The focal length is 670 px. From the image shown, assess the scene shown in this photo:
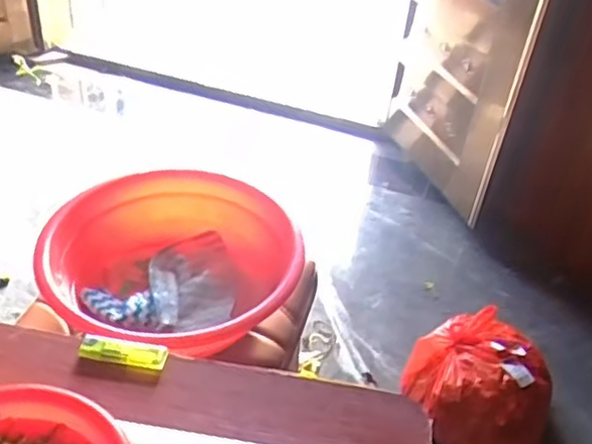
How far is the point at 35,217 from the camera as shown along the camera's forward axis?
164.1 cm

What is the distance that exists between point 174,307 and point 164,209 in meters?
0.20

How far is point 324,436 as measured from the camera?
1.955 ft

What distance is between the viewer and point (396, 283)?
5.501 feet

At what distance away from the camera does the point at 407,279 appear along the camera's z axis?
1.71 m

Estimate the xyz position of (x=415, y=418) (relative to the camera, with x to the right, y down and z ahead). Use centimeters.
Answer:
(11.3, 18.6, 62.9)

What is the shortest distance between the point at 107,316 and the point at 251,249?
0.23 m

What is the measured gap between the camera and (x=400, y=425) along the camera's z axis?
618 millimetres

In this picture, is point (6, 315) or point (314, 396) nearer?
point (314, 396)

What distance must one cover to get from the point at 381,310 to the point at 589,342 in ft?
1.54

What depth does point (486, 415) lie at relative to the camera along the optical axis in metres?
1.16

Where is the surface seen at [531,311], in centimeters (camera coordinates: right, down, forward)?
(56.2, 21.2, 157.7)

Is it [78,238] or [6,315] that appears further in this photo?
[6,315]

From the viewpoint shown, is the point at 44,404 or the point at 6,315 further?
the point at 6,315

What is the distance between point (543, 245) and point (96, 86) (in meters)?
1.93

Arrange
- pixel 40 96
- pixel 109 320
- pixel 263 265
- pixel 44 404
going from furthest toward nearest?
pixel 40 96
pixel 263 265
pixel 109 320
pixel 44 404

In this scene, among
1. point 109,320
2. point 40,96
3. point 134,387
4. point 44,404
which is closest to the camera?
point 44,404

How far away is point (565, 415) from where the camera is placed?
4.454 feet

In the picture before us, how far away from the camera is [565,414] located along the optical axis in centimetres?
135.9

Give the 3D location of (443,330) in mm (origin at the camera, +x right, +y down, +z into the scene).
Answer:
(289, 213, 1303)

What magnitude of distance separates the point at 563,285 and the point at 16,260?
1.31 meters

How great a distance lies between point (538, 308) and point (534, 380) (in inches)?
17.37

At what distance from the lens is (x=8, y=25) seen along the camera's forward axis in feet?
7.80
